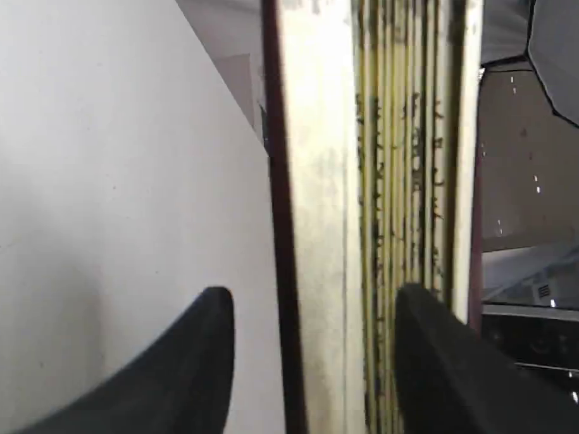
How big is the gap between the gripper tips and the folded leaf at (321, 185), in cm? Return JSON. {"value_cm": 3.3}
